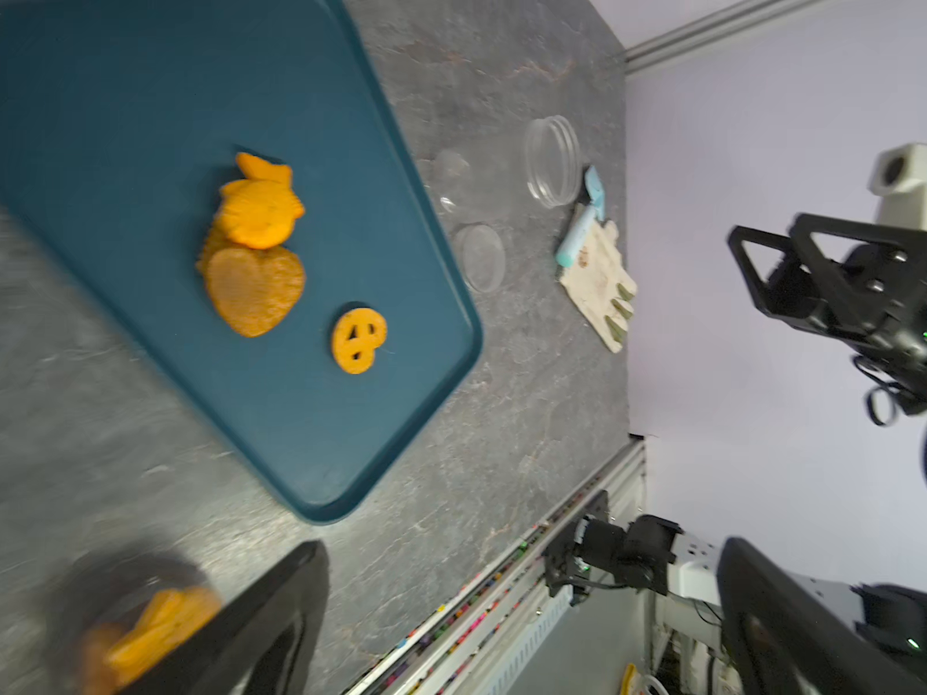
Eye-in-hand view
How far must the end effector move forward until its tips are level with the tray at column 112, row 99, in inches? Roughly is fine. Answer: 6 in
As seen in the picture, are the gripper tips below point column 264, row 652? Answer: no
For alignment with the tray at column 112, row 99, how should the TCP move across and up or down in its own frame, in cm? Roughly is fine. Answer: left by 19 cm, up by 10 cm
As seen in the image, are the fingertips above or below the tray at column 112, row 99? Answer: below
